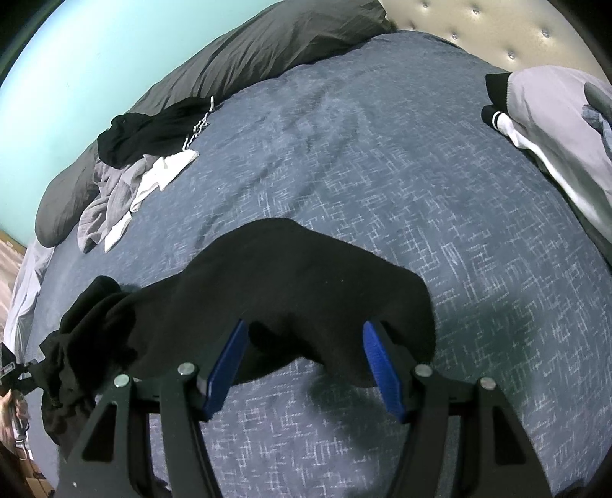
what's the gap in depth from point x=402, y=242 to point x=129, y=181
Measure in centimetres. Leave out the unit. 24.4
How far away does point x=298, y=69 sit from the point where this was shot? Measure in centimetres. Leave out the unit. 50.3
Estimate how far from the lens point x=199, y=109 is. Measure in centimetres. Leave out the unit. 53.6
